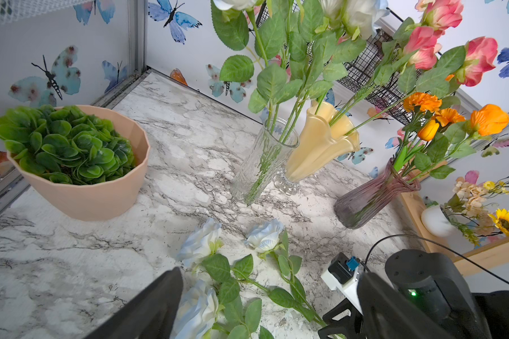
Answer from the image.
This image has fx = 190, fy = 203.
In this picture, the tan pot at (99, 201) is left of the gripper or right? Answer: Left.
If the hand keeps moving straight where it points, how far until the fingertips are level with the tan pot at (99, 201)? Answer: Roughly 6.1 inches.
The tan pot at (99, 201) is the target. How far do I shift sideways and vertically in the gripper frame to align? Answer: Left by 9.2 inches and down by 2.5 inches.
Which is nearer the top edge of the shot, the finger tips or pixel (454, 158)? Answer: Pixel (454, 158).
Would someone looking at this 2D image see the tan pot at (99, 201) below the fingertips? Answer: No.
